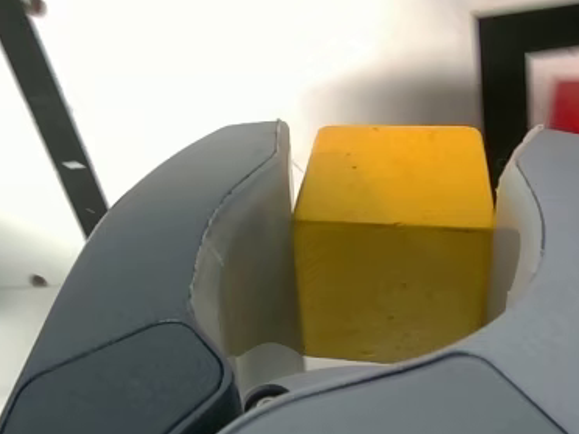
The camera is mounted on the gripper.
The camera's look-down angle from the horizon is 55 degrees.
